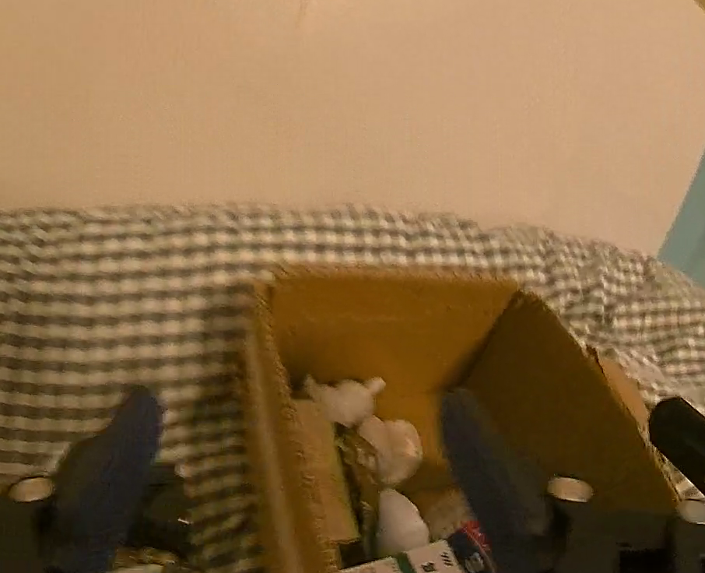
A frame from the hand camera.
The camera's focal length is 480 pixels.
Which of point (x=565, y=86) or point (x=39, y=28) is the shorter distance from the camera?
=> Point (x=39, y=28), I think.
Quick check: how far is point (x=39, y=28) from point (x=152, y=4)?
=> About 0.10 meters.
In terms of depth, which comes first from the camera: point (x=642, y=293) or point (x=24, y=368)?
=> Point (x=24, y=368), I think.
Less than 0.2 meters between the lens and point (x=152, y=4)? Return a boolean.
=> False
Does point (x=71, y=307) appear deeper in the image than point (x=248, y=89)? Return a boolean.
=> False
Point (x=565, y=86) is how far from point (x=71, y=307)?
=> About 0.57 meters.
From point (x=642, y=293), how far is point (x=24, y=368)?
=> ~0.67 meters
